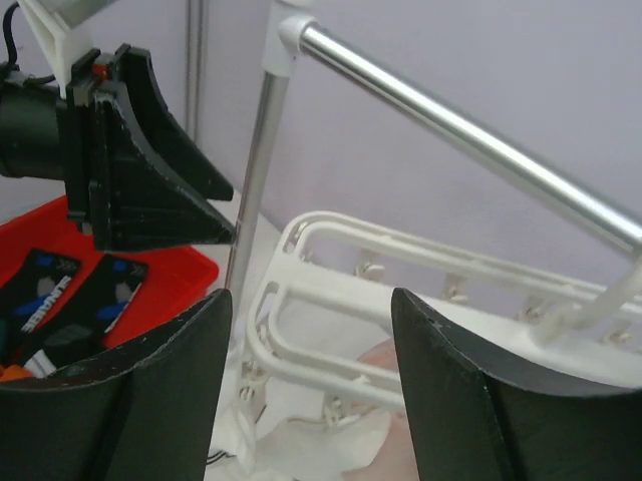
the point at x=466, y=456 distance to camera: 7.6 centimeters
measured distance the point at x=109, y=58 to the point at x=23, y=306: 50.1 centimeters
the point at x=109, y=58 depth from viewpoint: 22.6 centimeters
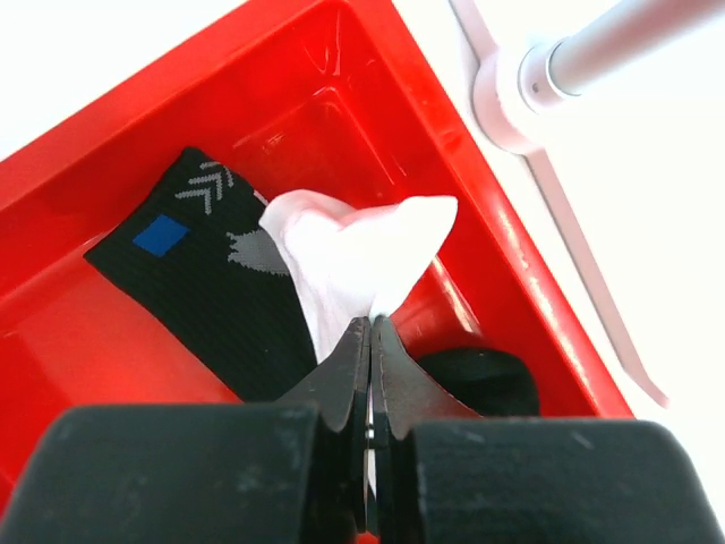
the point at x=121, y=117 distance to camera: 14.2 centimeters
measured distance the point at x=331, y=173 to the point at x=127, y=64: 11.0 centimeters
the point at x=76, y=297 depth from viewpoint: 21.6 centimeters
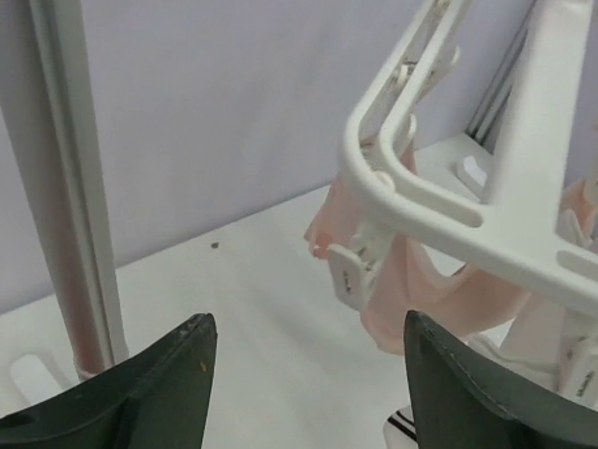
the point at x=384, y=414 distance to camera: 51.4 centimeters
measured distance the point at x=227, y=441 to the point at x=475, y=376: 43.0 centimeters
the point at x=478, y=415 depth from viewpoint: 7.9 centimeters
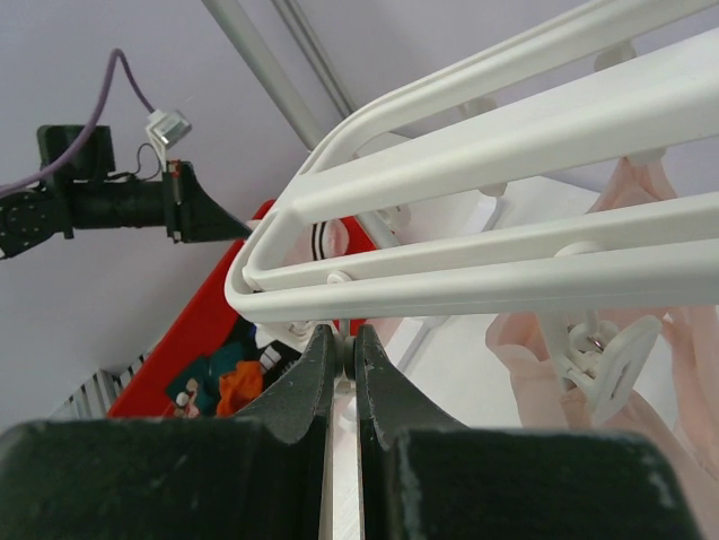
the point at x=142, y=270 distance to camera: 83.6 centimeters
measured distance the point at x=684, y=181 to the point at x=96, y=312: 92.6 centimeters
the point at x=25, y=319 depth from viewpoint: 75.4 centimeters
